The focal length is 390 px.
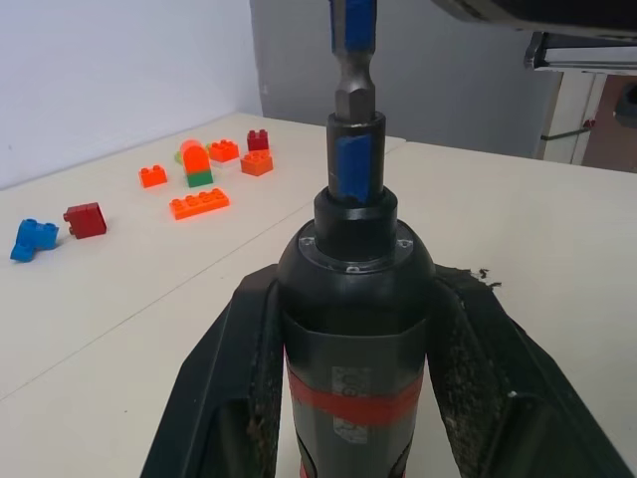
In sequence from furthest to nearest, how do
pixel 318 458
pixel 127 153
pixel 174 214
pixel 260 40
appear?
pixel 260 40
pixel 127 153
pixel 174 214
pixel 318 458

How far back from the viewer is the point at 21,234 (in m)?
0.375

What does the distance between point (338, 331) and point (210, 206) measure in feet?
1.265

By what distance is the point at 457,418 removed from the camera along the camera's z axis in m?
0.073

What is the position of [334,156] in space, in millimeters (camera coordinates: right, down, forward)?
(2, -15, 71)

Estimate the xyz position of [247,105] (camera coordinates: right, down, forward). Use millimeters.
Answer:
(-169, -306, 871)

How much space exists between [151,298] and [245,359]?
271 millimetres

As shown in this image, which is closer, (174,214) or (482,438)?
(482,438)

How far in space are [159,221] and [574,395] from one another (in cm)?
42.2

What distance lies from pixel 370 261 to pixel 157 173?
498 millimetres

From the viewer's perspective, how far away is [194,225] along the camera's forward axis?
1.334 feet

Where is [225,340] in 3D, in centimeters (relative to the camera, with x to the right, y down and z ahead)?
(-1.7, 1.7, 6.7)

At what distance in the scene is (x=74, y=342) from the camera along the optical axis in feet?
0.881

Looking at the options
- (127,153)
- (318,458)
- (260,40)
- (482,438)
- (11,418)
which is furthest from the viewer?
(260,40)

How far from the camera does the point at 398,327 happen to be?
74 millimetres

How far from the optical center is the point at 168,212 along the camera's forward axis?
0.440m

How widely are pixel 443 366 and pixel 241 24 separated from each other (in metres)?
0.888

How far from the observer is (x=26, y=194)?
507 mm

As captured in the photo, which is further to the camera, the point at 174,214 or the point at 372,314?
the point at 174,214

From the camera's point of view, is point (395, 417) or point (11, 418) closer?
point (395, 417)

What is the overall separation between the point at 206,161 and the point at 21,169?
0.303m

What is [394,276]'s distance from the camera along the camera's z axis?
74mm

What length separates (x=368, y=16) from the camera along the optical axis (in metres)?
0.065
